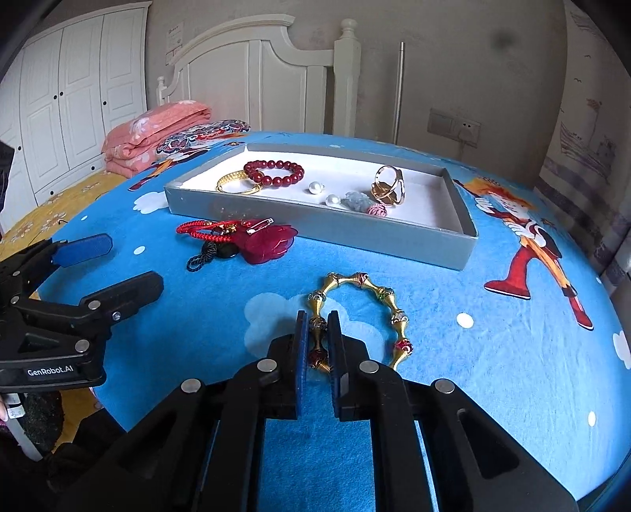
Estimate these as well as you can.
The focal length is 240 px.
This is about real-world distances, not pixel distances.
Straight-line distance, pixel (441, 347) to pixel (320, 317): 7.4 cm.
The Euclidean distance from pixel (235, 316) to pixel (275, 421) measures 6.7 cm.
Pixel (441, 347) appears at a camera distance of 12.1 cm.
From the camera's viewpoint, the farther of pixel (111, 291) and pixel (401, 283) is pixel (401, 283).
Straight-line distance, pixel (401, 283) to pixel (186, 291): 14.9 cm.
